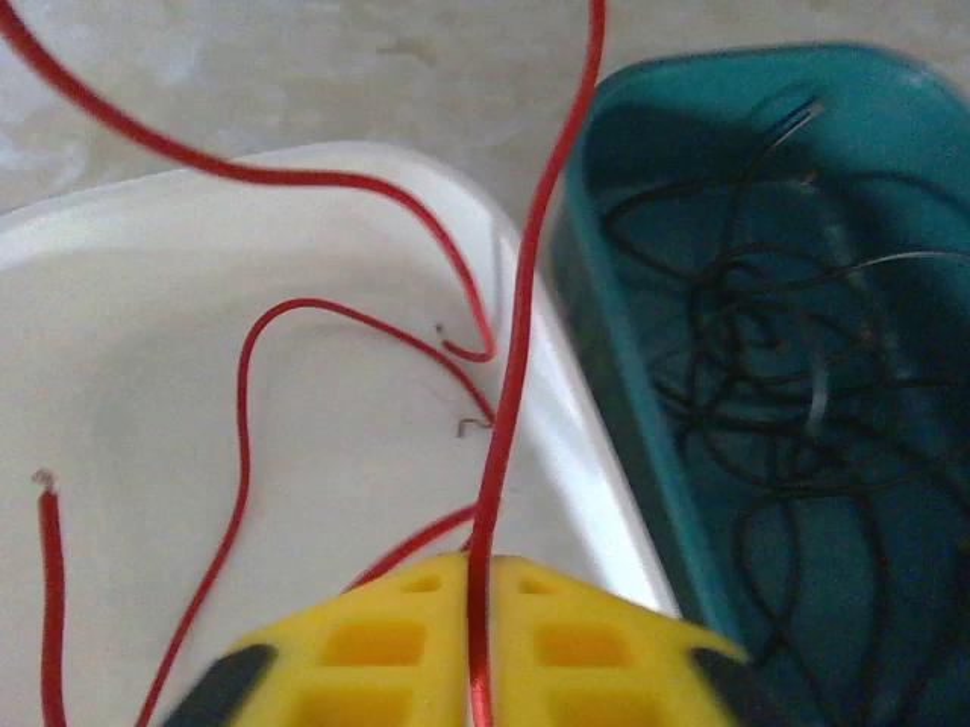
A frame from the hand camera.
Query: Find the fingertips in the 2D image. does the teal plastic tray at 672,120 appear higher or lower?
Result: higher
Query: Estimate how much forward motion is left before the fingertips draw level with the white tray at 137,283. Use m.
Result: about 0.109 meters
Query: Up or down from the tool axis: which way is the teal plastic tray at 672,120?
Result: up
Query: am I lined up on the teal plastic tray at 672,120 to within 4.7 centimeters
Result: nope
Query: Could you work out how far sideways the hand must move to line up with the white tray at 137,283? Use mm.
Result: 108 millimeters to the left
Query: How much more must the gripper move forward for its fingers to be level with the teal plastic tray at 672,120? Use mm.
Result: about 172 millimeters
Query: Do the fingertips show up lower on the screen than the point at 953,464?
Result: yep
